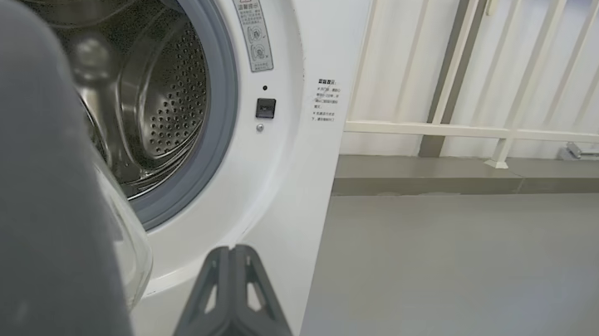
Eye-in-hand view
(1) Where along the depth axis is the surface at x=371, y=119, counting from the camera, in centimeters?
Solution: The surface at x=371, y=119 sits about 156.6 cm away.
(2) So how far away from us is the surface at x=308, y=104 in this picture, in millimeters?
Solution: The surface at x=308, y=104 sits about 451 mm away.
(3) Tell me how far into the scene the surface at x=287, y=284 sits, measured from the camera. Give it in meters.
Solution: I'd estimate 0.538 m.
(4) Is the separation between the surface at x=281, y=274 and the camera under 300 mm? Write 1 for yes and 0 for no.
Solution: 0
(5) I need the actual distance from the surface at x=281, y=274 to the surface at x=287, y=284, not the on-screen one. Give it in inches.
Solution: About 0.9 in.
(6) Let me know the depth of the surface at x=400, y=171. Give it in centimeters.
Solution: About 159.2 cm.
